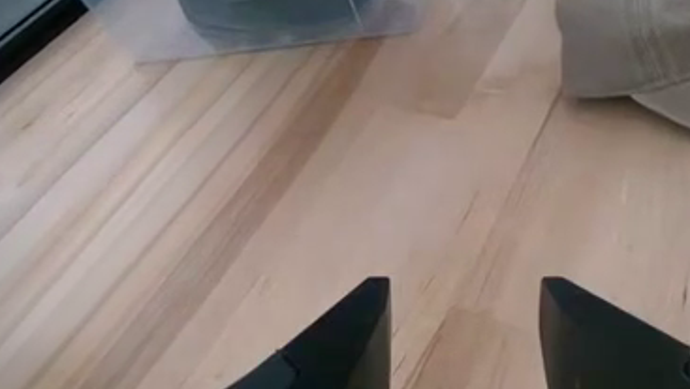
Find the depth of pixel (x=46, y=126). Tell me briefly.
From the viewpoint of this photo, pixel (x=46, y=126) is 0.424m away.

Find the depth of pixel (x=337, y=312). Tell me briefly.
From the viewpoint of this photo, pixel (x=337, y=312) is 0.090m away.

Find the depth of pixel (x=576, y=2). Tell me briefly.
From the viewpoint of this photo, pixel (x=576, y=2) is 0.298m away.

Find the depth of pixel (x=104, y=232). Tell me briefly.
From the viewpoint of this photo, pixel (x=104, y=232) is 0.344m away.

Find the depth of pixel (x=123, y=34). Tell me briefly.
From the viewpoint of this photo, pixel (x=123, y=34) is 0.422m away.

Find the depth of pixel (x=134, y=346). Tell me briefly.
From the viewpoint of this photo, pixel (x=134, y=346) is 0.289m away.

